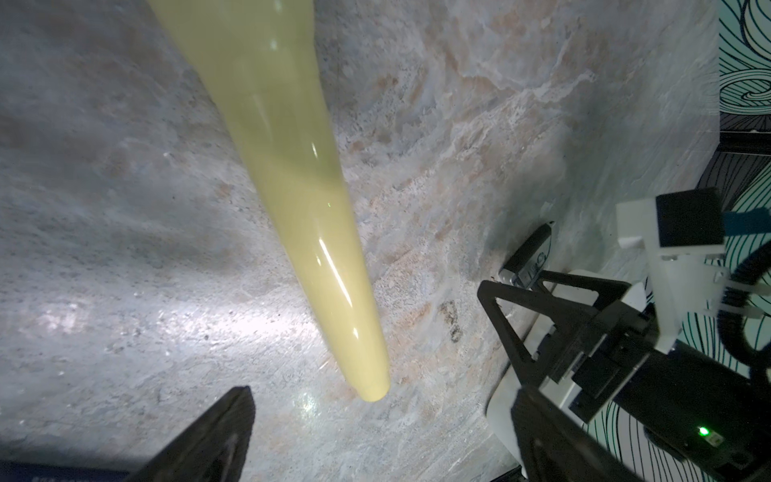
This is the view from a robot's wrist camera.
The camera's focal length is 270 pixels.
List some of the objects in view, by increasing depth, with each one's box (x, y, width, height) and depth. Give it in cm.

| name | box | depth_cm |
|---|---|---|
| yellow balloon | [149, 0, 241, 401] | 7.9 |
| white plastic object | [616, 198, 109, 156] | 17.1 |

